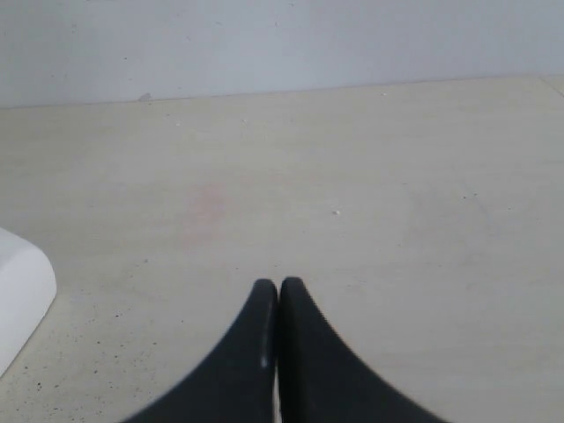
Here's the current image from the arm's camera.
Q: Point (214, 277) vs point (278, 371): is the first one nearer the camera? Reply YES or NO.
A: NO
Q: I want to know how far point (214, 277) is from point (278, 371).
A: ~26.8 centimetres
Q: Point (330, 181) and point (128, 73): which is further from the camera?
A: point (128, 73)
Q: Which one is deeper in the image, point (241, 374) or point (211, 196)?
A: point (211, 196)
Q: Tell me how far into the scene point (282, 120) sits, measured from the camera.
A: ~59.8 centimetres
